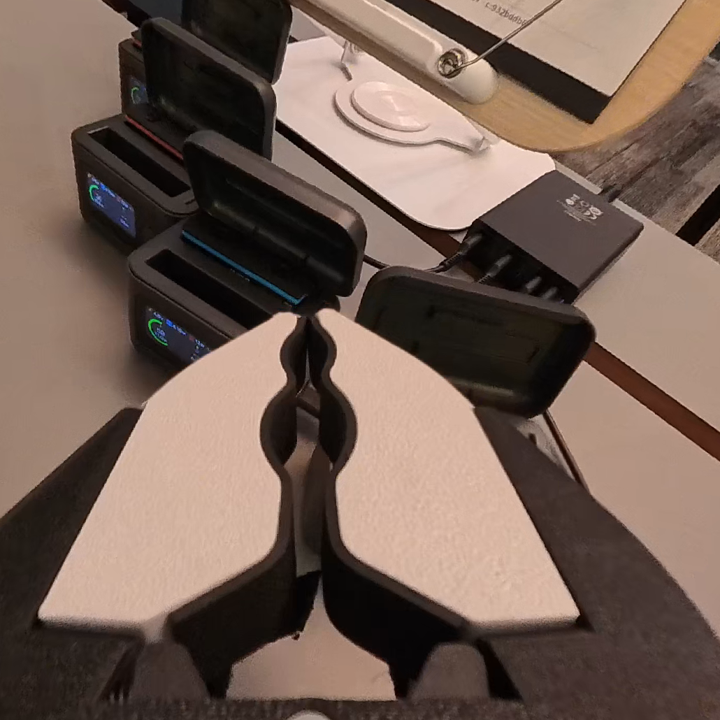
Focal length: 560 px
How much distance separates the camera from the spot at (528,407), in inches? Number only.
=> 8.3
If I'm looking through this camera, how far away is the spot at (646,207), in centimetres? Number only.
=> 199.6
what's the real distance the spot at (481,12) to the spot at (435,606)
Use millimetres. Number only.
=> 255
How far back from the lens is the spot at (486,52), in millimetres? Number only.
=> 233
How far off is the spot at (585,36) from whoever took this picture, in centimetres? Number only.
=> 23.2
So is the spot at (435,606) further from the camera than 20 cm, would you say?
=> no
